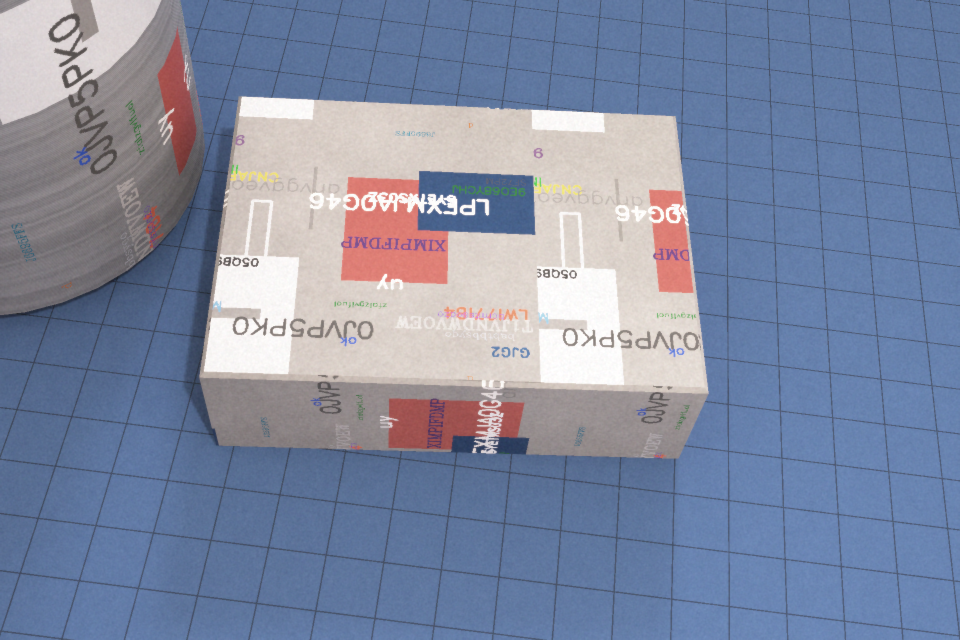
| camera-to-pixel [484, 298] distance (cm) | 22 |
| camera-to-box located at [453, 282] distance (cm) | 22 |
| camera-to-pixel [178, 152] distance (cm) | 24 |
